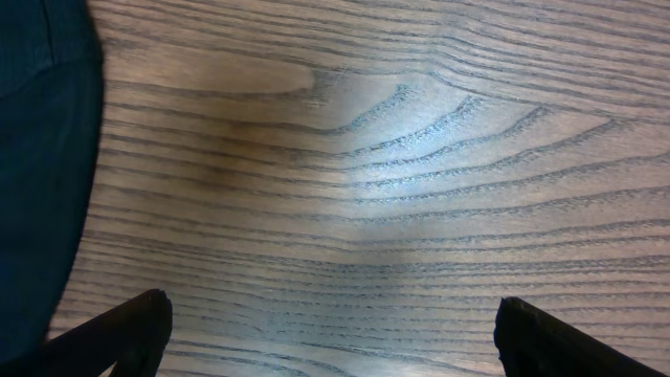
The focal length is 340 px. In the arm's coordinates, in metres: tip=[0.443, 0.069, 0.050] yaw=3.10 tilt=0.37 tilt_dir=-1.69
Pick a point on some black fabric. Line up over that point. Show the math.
Black fabric: at (49, 48)
Spot straight below the gripper: (330, 254)
Gap right in the picture ~ -0.110 m
Gap up in the picture ~ 0.083 m
Picture right, in the arm's axes = (cos(yaw), sin(yaw)) = (cos(3.10), sin(3.10)) = (-0.999, 0.042)
Picture up, in the arm's axes = (-sin(yaw), cos(yaw)) = (-0.042, -0.999)
Move = gap right * picture right + gap up * picture up = -0.110 * (-0.999, 0.042) + 0.083 * (-0.042, -0.999) = (0.106, -0.088) m
Target = tip + move = (0.443, 0.069) + (0.106, -0.088) = (0.549, -0.019) m
Distance to move = sqrt(0.106**2 + (-0.088)**2) = 0.138 m
Lined up before moving (within 0.02 m)? 0.138 >= 0.02, so no
